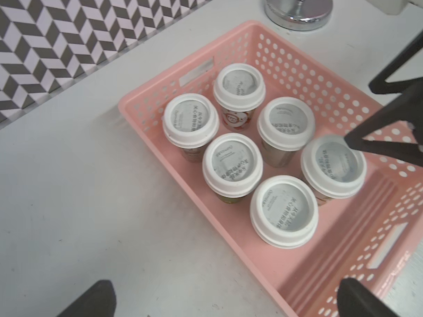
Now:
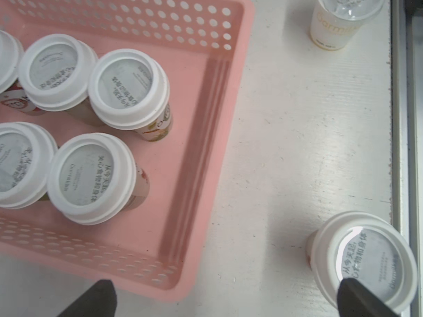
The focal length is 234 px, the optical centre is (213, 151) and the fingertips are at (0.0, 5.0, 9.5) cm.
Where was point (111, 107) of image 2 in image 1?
[320, 171]
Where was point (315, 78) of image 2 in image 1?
out of view
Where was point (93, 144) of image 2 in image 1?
[298, 189]
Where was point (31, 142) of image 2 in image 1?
[254, 159]
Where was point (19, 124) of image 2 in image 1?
[251, 142]
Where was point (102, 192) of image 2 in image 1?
[287, 226]
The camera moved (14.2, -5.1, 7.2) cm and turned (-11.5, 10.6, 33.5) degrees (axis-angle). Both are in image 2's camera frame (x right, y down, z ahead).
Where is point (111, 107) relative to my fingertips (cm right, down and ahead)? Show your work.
Match in image 1: (320, 171)
Lens distortion: small
Corrected for the turn = (320, 171) rotated by (11.5, -10.6, -33.5) degrees = (256, 78)
Shift in x = 256 - 111 = 145 px
Pixels from centre = 256 - 213 = 43 px
Depth = (focal length * move right - pixels from centre * move ahead) / shift = (234 * 14.2 - 43 * 7.2) / 145 = (3322.8 - 309.6) / 145 = 3013.2 / 145 = 20.8 cm
Right of the camera: about -9.2 cm
Down from the camera: about -3.7 cm
Offset = (right, down, depth) - fingertips = (-9.2, -3.7, 20.8) - (0.0, 5.0, 9.5) = (-9.2, -8.7, 11.3) cm
Between the fingers? no
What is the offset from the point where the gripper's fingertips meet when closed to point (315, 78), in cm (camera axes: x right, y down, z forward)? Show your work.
Match in image 1: out of view, so can't triangulate
Depth by eye: about 28.7 cm
Right of the camera: about 12.5 cm
Down from the camera: about -8.4 cm
Offset = (right, down, depth) - fingertips = (12.5, -8.4, 28.7) - (0.0, 5.0, 9.5) = (12.5, -13.4, 19.2) cm
Between the fingers? no
